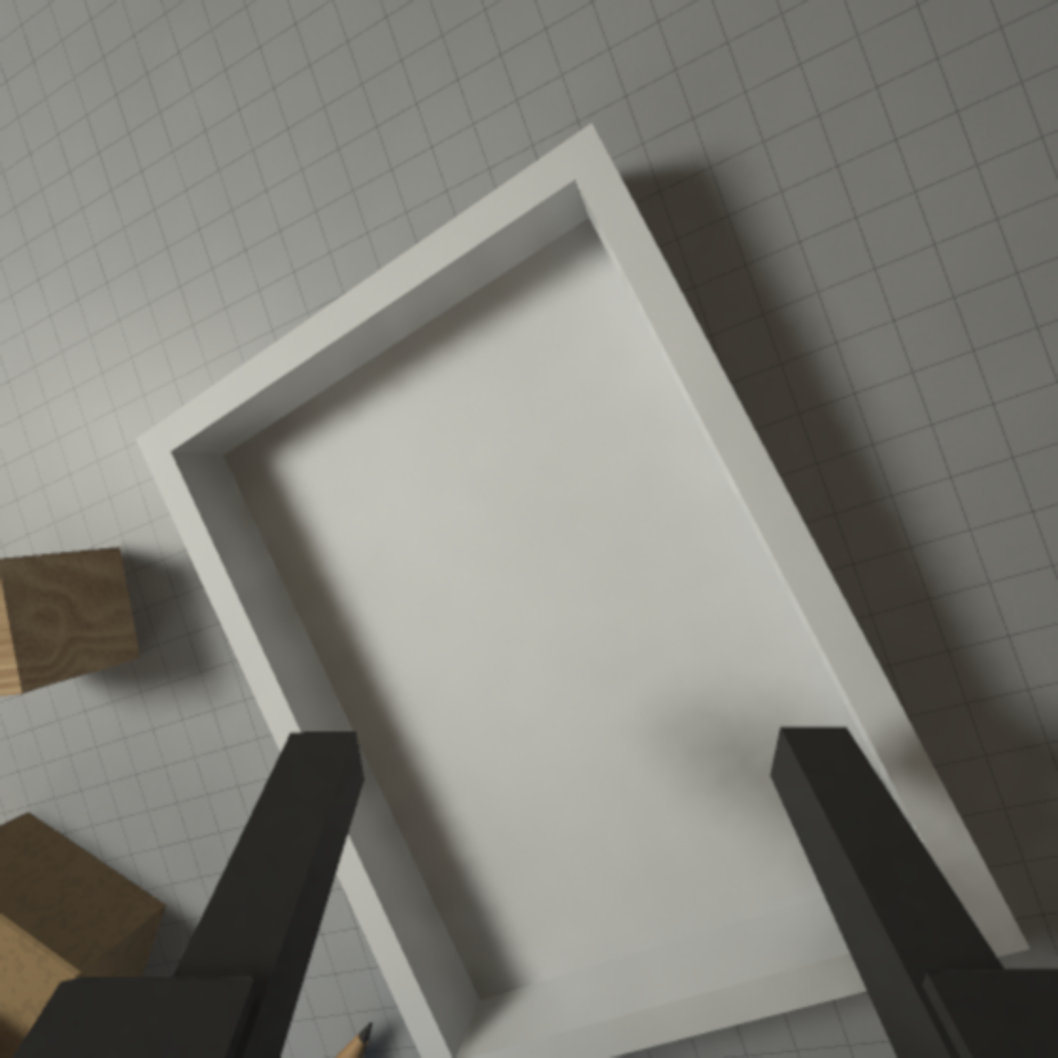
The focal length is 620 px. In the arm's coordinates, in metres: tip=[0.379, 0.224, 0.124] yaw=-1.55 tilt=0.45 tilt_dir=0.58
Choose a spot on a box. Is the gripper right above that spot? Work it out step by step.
Box: at (63, 922)
Going straight down, the gripper lands at: (602, 677)
Error right in the picture ≈ -0.151 m
Error up in the picture ≈ -0.075 m
Picture right, in the arm's axes = (cos(yaw), sin(yaw)) = (cos(-1.55), sin(-1.55)) = (0.021, -1.000)
Picture up, in the arm's axes = (-sin(yaw), cos(yaw)) = (1.000, 0.021)
Move = error right × picture right + error up × picture up = -0.151 × (0.021, -1.000) + (-0.075) × (1.000, 0.021) = (-0.078, 0.149) m
Target = tip + move = (0.379, 0.224) + (-0.078, 0.149) = (0.301, 0.373) m
Length of the move = √((-0.078)² + 0.149²) = 0.168 m
Lined up (within 0.02 m)? 0.168 ≥ 0.02, so no
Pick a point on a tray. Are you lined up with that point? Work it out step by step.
Tray: at (546, 631)
Going straight down, the gripper lands at: (602, 677)
Error right in the picture ≈ -0.014 m
Error up in the picture ≈ 0.010 m
Picture right, in the arm's axes = (cos(yaw), sin(yaw)) = (cos(-1.55), sin(-1.55)) = (0.021, -1.000)
Picture up, in the arm's axes = (-sin(yaw), cos(yaw)) = (1.000, 0.021)
Move = error right × picture right + error up × picture up = -0.014 × (0.021, -1.000) + 0.010 × (1.000, 0.021) = (0.010, 0.014) m
Target = tip + move = (0.379, 0.224) + (0.010, 0.014) = (0.389, 0.238) m
Length of the move = √(0.010² + 0.014²) = 0.017 m
Lined up (within 0.02 m)? 0.017 < 0.02, so yes
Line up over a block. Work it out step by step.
Block: at (63, 618)
Going straight down, the gripper lands at: (602, 677)
Error right in the picture ≈ -0.145 m
Error up in the picture ≈ 0.012 m
Picture right, in the arm's axes = (cos(yaw), sin(yaw)) = (cos(-1.55), sin(-1.55)) = (0.021, -1.000)
Picture up, in the arm's axes = (-sin(yaw), cos(yaw)) = (1.000, 0.021)
Move = error right × picture right + error up × picture up = -0.145 × (0.021, -1.000) + 0.012 × (1.000, 0.021) = (0.009, 0.145) m
Target = tip + move = (0.379, 0.224) + (0.009, 0.145) = (0.388, 0.369) m
Length of the move = √(0.009² + 0.145²) = 0.145 m
Already lined up (within 0.02 m)? 0.145 ≥ 0.02, so no
